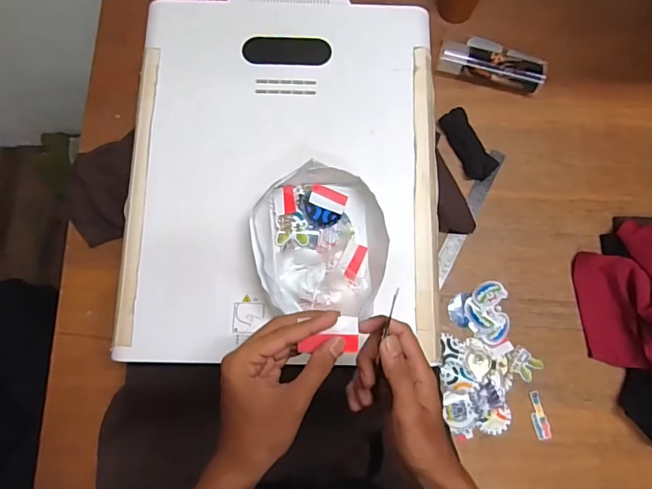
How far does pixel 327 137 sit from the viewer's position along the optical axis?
23.74 inches

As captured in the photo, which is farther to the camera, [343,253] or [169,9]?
[169,9]

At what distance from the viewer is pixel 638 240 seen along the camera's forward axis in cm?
72.5

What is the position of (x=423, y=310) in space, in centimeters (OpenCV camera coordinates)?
(12.2, 8.2, 56.0)

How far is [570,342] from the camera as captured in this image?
0.724m

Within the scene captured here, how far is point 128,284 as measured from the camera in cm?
55.6

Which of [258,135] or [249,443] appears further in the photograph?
[258,135]

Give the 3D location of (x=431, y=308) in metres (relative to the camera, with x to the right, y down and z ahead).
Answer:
(0.132, 0.081, 0.563)

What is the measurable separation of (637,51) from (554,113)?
0.205 metres

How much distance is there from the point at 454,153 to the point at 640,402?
0.482 meters

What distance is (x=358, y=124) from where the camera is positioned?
0.608m

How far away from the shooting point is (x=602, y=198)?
77.3 centimetres

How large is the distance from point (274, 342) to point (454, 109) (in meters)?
0.580

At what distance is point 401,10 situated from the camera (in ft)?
2.078

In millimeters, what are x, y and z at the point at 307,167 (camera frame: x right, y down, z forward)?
(-22, -92, 537)

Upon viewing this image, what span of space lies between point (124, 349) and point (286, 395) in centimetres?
27.7

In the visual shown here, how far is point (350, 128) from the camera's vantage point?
608mm

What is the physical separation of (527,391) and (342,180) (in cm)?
44.5

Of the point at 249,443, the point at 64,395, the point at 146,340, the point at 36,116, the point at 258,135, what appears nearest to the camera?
the point at 249,443

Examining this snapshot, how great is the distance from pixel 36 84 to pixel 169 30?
133.3cm

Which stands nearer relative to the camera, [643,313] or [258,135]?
[258,135]

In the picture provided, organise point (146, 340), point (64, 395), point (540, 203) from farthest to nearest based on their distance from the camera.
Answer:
point (540, 203) > point (64, 395) > point (146, 340)

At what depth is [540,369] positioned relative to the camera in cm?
70.4
